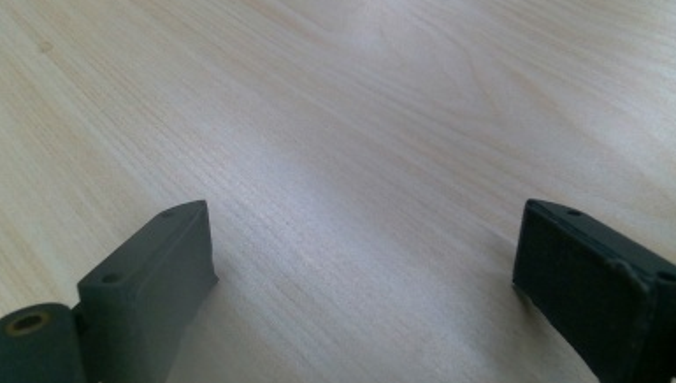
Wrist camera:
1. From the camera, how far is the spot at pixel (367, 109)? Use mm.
130 millimeters
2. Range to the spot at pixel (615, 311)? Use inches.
2.6 inches
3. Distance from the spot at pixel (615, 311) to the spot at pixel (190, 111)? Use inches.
5.0 inches
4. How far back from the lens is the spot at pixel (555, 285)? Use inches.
3.0 inches
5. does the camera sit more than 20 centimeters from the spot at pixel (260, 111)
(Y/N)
N
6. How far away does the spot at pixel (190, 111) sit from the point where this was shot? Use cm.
12.9 centimeters
